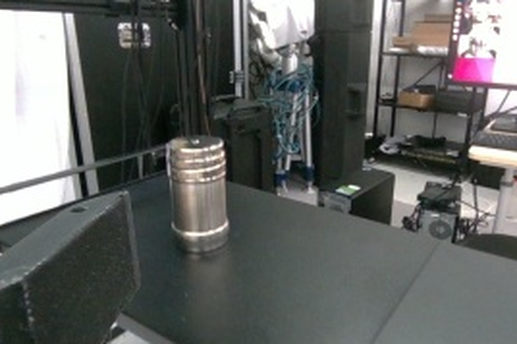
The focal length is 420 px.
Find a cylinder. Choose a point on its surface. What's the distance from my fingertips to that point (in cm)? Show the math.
Where the fingertips would meet: at (333, 212), depth ≈ 11.2 cm
Cylinder: at (197, 163), depth ≈ 28.5 cm
Forward = object depth − fingertip depth = 28.5 − 11.2 = 17.3 cm
Right of the fingertips ≈ -7.9 cm
Down from the fingertips ≈ -2.0 cm
Straight-line distance = √(forward² + right² + down²) = √(17.3² + (-7.9)² + (-2.0)²) = 19.1 cm
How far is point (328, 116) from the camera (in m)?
2.500
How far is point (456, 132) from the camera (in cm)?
311.8
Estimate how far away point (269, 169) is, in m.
2.316
